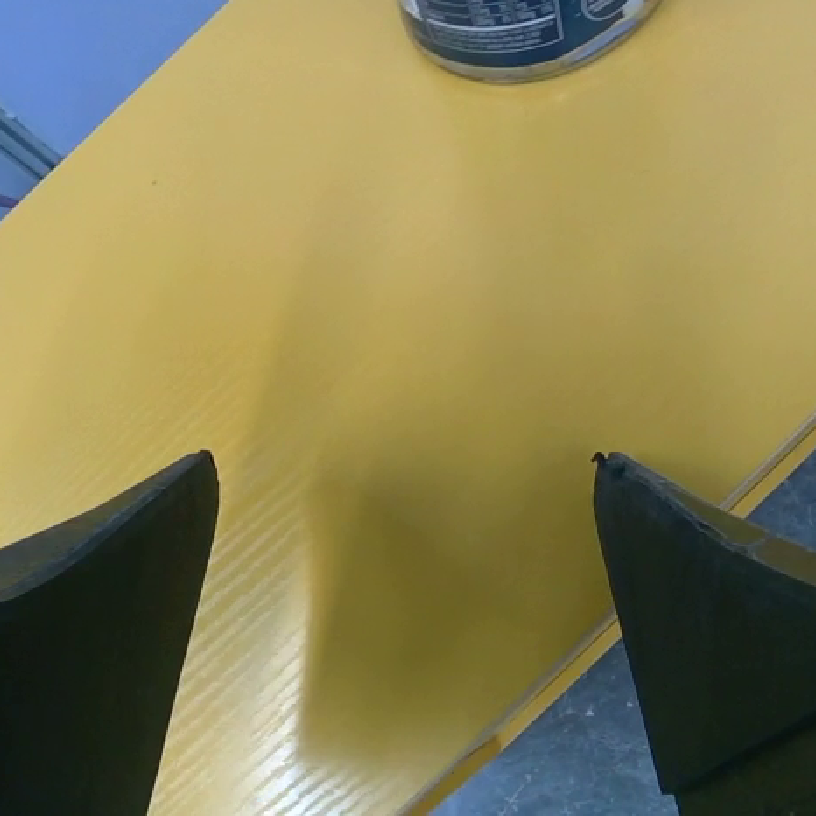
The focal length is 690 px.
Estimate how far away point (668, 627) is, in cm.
10.8
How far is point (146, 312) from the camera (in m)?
0.209
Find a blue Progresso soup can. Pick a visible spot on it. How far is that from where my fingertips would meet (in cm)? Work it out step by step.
Where the fingertips would meet: at (402, 475), depth ≈ 14.9 cm
Blue Progresso soup can: at (484, 27), depth ≈ 18.0 cm
Forward = object depth - fingertip depth = 18.0 - 14.9 = 3.1 cm
Right of the fingertips ≈ 2.1 cm
Down from the fingertips ≈ -11.5 cm
Total distance = √(forward² + right² + down²) = √(3.1² + 2.1² + (-11.5)²) = 12.1 cm
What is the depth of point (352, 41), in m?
0.219
